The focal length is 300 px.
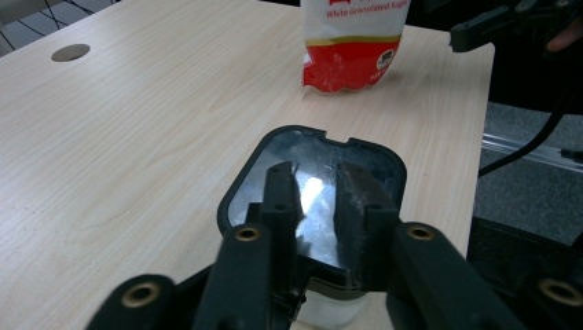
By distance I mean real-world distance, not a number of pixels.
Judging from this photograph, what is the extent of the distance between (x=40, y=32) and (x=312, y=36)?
1554 millimetres

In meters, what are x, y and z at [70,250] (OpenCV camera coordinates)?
(-0.160, 0.062, 0.214)

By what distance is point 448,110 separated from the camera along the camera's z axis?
30.3 centimetres

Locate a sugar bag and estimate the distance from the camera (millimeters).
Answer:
(352,41), 270 millimeters

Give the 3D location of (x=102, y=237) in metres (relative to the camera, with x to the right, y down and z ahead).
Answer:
(-0.141, 0.053, 0.221)

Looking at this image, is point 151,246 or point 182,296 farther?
point 151,246

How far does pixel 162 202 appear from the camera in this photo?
239 mm

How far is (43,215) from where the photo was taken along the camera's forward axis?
23.5 cm

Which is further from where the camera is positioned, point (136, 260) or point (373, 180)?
point (136, 260)

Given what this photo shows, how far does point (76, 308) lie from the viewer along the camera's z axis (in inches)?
7.42

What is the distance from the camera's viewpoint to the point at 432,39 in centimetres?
40.2

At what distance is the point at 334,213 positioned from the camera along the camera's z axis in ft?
0.352

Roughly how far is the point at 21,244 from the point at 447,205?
1.056 ft

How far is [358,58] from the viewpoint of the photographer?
0.928 ft

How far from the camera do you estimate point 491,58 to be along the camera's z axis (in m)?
0.367

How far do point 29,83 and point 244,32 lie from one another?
0.275 m

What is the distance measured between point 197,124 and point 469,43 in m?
0.254

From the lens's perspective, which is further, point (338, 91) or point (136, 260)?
point (338, 91)
